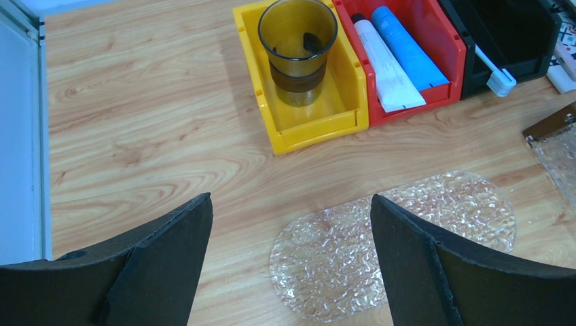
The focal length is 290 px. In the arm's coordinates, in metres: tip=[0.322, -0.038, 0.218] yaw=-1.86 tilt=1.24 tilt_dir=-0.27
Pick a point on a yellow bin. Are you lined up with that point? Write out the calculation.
Yellow bin: pixel (301, 125)
Where the gripper would land if lowered vertically: (301, 241)
Error right in the picture: about 0.002 m
Error up in the picture: about 0.126 m
Picture right, in the arm's axes = (cos(yaw), sin(yaw)) = (cos(-1.86), sin(-1.86)) = (-0.285, -0.958)
Picture up, in the arm's axes = (-sin(yaw), cos(yaw)) = (0.958, -0.285)
Move = error right * picture right + error up * picture up = 0.002 * (-0.285, -0.958) + 0.126 * (0.958, -0.285) = (0.120, -0.038) m
Target = tip + move = (0.322, -0.038) + (0.120, -0.038) = (0.442, -0.076) m
Length of the move = sqrt(0.120^2 + (-0.038)^2) = 0.126 m
Lined up (within 0.02 m)? 0.126 >= 0.02, so no
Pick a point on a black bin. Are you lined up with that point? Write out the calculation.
Black bin: pixel (513, 26)
Where the gripper would land if lowered vertically: (301, 241)
Error right in the picture: about 0.285 m
Error up in the picture: about 0.274 m
Picture right, in the arm's axes = (cos(yaw), sin(yaw)) = (cos(-1.86), sin(-1.86)) = (-0.285, -0.958)
Picture up, in the arm's axes = (-sin(yaw), cos(yaw)) = (0.958, -0.285)
Move = error right * picture right + error up * picture up = 0.285 * (-0.285, -0.958) + 0.274 * (0.958, -0.285) = (0.181, -0.351) m
Target = tip + move = (0.322, -0.038) + (0.181, -0.351) = (0.503, -0.389) m
Length of the move = sqrt(0.181^2 + (-0.351)^2) = 0.395 m
Lined up (within 0.02 m)? 0.395 >= 0.02, so no
